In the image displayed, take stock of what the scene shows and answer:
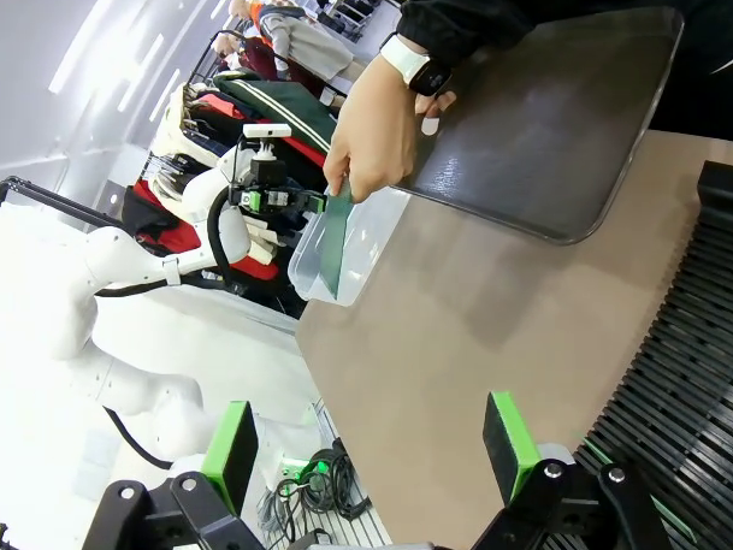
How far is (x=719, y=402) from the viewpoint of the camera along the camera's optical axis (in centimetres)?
23.9

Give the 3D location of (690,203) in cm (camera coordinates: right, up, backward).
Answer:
(31.4, 7.0, -33.6)

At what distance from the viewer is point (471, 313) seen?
562 mm

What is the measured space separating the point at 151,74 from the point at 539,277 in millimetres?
5779

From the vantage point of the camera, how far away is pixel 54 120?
2722 mm

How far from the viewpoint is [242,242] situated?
30.12 inches

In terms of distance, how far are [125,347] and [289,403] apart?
0.877 m

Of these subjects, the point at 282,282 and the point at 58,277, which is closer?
the point at 58,277

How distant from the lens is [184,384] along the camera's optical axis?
933mm

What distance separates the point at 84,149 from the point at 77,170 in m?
0.227

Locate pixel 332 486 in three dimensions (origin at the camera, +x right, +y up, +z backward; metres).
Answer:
(-0.072, -0.457, -0.862)

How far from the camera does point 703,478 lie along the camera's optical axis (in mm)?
223

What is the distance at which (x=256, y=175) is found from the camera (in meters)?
0.677

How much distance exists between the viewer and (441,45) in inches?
14.99

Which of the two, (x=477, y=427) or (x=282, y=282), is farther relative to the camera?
(x=282, y=282)

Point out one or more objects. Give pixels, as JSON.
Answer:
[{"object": "PCB", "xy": [335, 242]}]

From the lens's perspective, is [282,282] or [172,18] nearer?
[282,282]

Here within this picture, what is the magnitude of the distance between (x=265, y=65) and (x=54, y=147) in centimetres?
199.2
